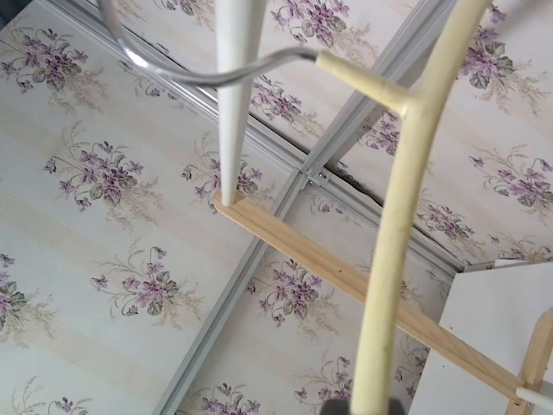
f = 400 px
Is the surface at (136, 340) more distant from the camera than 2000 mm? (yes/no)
no
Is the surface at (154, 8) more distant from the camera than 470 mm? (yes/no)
yes
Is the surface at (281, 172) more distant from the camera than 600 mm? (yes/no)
yes
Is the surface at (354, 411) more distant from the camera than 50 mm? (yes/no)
yes
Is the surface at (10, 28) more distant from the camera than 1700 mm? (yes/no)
no
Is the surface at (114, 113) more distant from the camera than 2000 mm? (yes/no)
no
